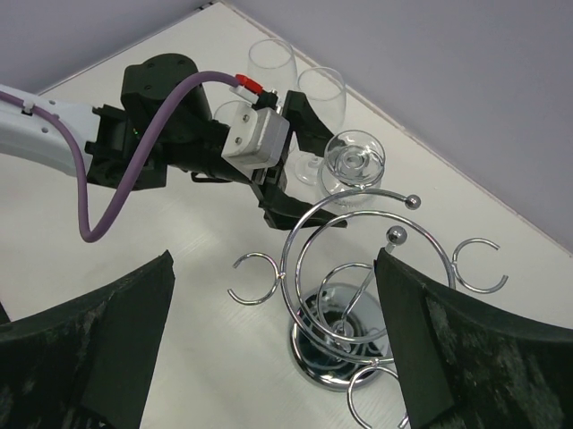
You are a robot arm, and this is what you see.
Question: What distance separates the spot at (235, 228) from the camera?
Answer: around 58.3 centimeters

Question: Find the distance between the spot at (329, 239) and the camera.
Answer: around 57.0 centimeters

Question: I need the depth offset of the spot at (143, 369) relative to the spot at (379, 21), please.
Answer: around -45.5 centimeters

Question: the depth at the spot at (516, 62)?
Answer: around 44.6 centimeters

